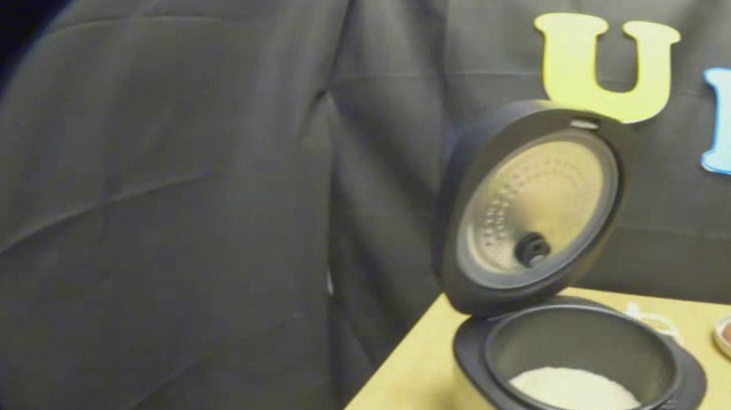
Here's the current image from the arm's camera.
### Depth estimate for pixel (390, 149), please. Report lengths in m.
0.981 meters.

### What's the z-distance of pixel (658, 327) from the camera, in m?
0.530 meters.

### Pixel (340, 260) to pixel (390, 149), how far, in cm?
40.2 centimeters.

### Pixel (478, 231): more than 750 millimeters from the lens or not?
No.

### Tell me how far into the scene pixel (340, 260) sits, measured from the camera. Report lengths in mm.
1111 millimeters.

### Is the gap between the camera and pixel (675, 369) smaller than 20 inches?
Yes.

